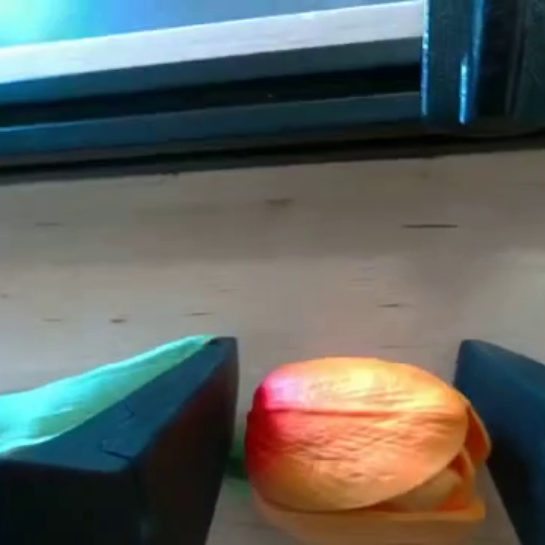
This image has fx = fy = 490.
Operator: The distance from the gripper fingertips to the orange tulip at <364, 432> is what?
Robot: Around 0.026 meters to the orange tulip at <364, 432>.
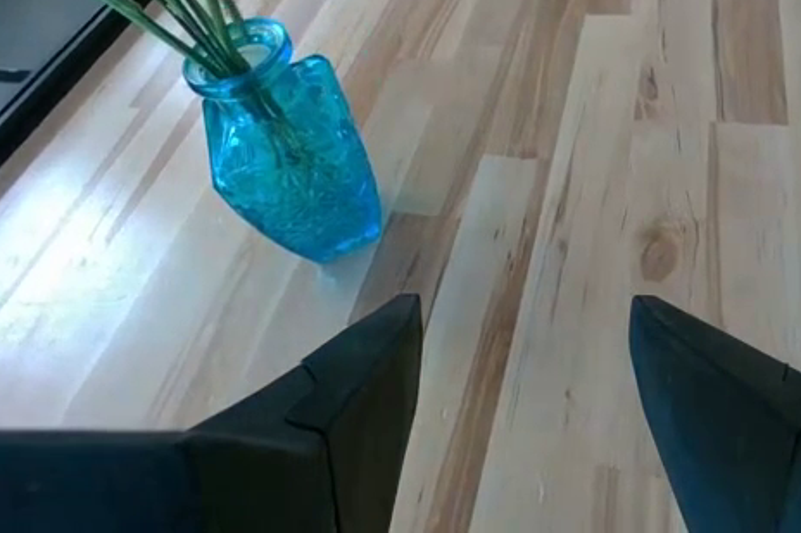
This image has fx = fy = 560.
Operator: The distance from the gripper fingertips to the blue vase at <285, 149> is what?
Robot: Around 0.179 meters to the blue vase at <285, 149>.
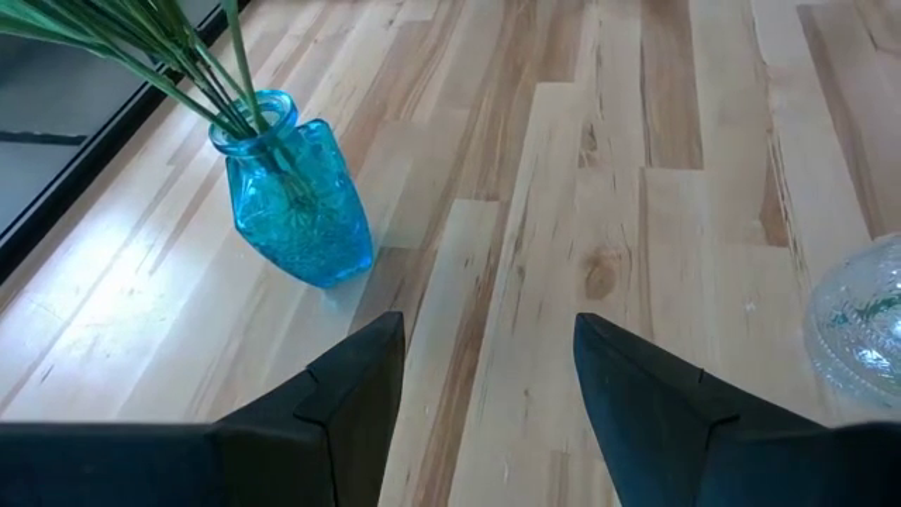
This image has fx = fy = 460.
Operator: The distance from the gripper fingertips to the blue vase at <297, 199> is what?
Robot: Around 0.178 meters to the blue vase at <297, 199>.
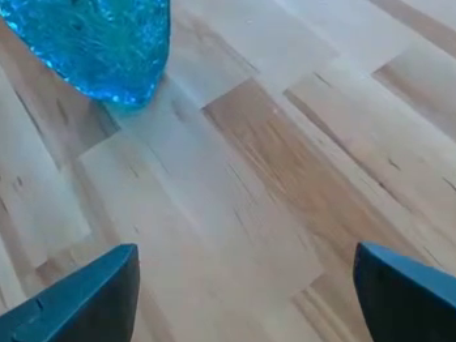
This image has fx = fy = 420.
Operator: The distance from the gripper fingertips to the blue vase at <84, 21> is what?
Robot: Around 0.150 meters to the blue vase at <84, 21>.
